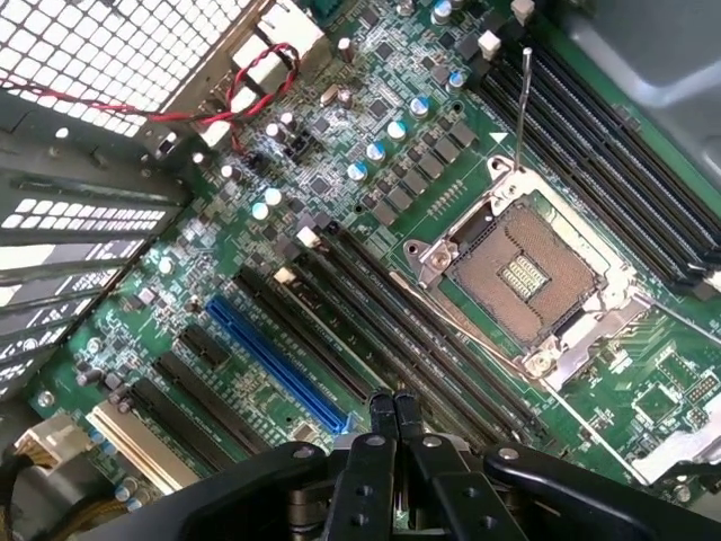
camera range to the surface at x=227, y=65: 7.5 inches
the socket at x=525, y=272 range from camera: 8.4 inches
nearer the camera, the surface at x=675, y=515 or the surface at x=390, y=415: the surface at x=675, y=515
the surface at x=64, y=35 depth value: 4.6 inches
distance camera to the surface at x=389, y=366: 8.6 inches
depth separation the surface at x=282, y=45 to the surface at x=175, y=338: 1.9 inches
